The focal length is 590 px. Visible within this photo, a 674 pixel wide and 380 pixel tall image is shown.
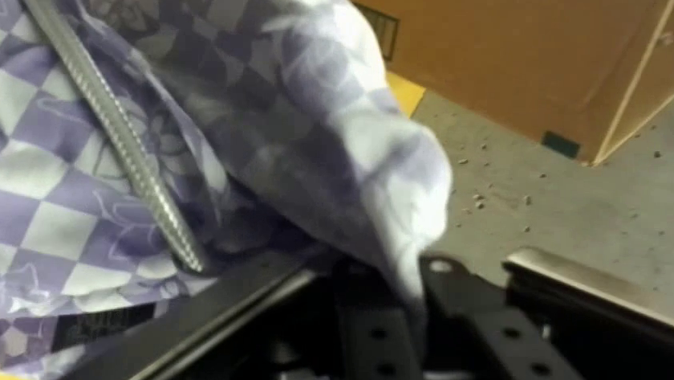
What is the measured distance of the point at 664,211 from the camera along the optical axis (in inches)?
24.62

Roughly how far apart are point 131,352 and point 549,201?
64.4 centimetres

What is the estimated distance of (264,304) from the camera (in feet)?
0.368

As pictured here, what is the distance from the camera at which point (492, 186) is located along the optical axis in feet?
2.348

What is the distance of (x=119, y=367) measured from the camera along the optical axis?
3.64 inches

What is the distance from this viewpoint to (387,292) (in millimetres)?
122

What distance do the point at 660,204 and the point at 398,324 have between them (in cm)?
61.0

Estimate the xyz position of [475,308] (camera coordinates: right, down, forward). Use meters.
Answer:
(0.025, 0.022, 0.112)

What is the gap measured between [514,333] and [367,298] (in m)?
0.027

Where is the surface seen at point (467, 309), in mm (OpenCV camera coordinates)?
(23, 22, 111)

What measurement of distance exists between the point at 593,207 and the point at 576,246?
45 mm

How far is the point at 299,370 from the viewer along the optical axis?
0.410 ft

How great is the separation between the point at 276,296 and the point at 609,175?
2.031 ft

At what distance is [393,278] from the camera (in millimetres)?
123

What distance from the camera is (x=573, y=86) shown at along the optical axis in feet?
1.301

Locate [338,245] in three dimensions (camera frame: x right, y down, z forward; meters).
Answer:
(0.000, 0.012, 0.132)

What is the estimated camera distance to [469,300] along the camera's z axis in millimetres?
118
